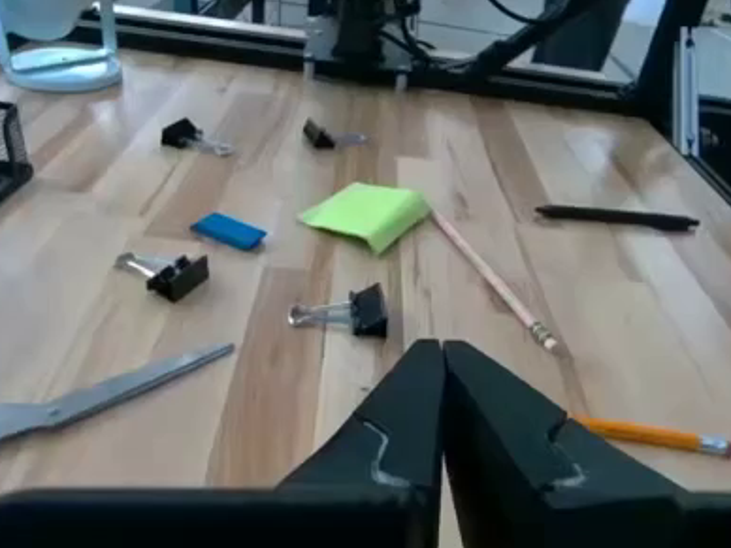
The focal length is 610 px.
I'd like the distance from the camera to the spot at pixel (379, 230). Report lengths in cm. The depth is 42.5 cm.
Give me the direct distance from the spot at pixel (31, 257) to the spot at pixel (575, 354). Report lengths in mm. ~332 mm
